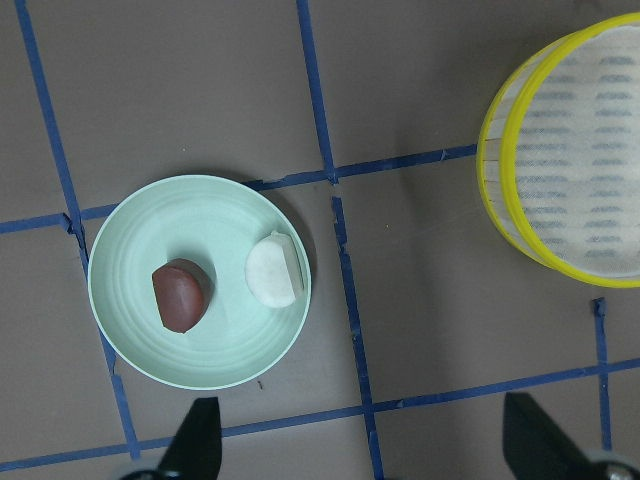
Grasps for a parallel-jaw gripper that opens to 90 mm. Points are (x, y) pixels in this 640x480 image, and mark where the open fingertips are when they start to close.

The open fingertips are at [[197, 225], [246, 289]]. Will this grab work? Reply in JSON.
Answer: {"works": false, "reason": "misses"}

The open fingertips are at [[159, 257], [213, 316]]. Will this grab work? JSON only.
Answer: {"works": true}

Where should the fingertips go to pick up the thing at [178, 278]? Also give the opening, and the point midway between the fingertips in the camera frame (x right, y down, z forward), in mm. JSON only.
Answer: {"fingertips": [[153, 303], [221, 274]], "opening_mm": 70, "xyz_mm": [-127, 44, 435]}

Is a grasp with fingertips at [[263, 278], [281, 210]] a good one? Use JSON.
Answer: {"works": false, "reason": "too_narrow"}

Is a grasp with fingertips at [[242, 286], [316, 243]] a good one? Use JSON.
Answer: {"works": true}

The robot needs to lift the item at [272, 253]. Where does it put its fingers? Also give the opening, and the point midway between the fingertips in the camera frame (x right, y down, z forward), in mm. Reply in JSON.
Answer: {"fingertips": [[235, 281], [306, 220]], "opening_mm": 87, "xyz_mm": [-48, 9, 427]}

